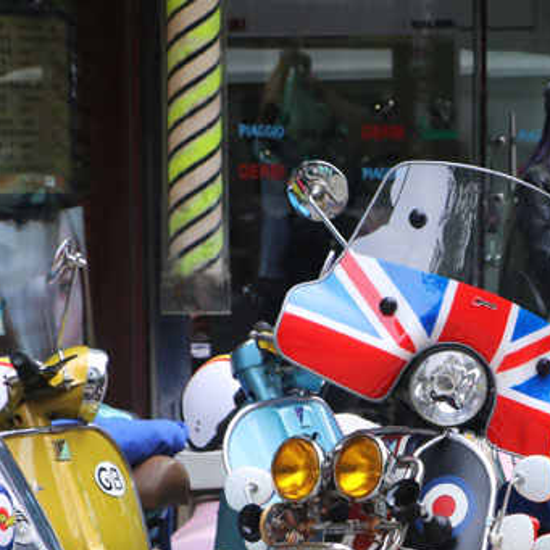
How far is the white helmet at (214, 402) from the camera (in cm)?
1505.5
